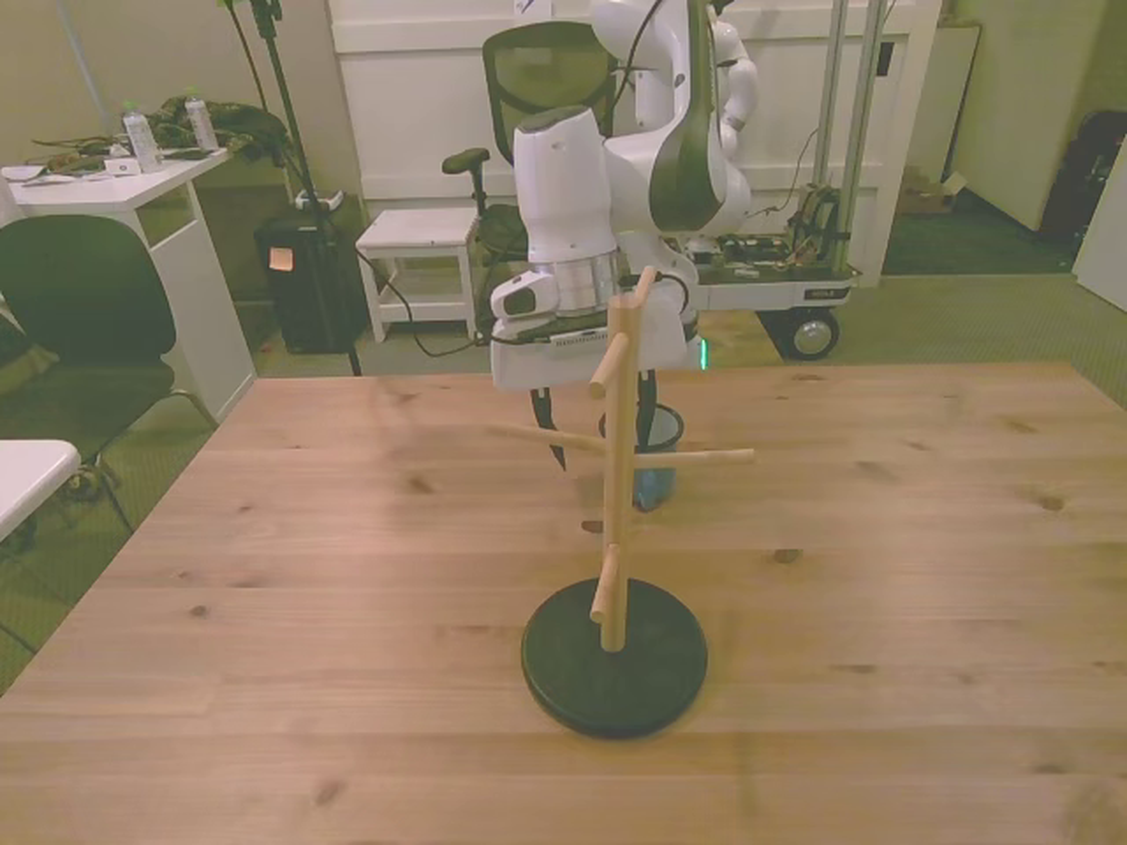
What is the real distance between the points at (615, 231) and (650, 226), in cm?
4.2
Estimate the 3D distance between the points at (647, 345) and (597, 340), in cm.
5.0
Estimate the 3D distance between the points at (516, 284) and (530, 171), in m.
0.106
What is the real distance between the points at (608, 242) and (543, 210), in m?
0.069
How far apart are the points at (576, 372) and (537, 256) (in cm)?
12.4
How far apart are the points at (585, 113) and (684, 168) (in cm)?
10.2
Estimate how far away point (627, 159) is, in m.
0.667
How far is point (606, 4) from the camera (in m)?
0.741
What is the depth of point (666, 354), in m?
0.705
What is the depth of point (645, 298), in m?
0.684
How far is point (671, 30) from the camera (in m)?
0.704
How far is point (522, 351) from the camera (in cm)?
69.5
